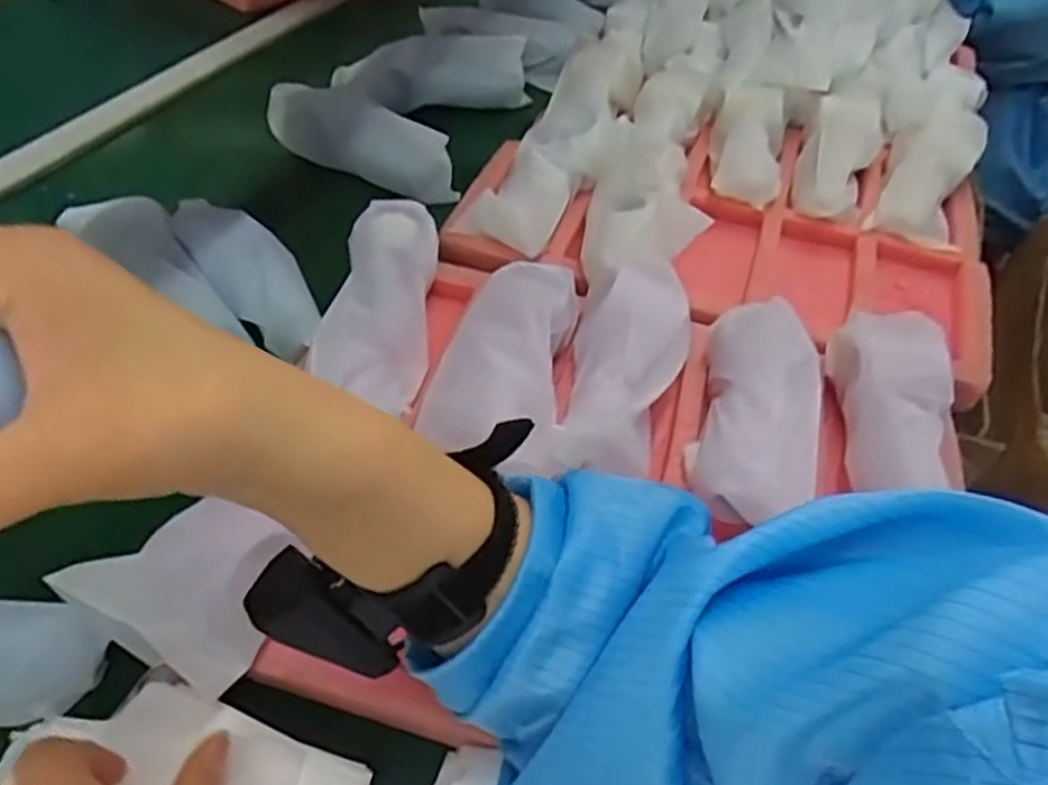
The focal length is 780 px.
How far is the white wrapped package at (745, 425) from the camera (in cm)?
50.4
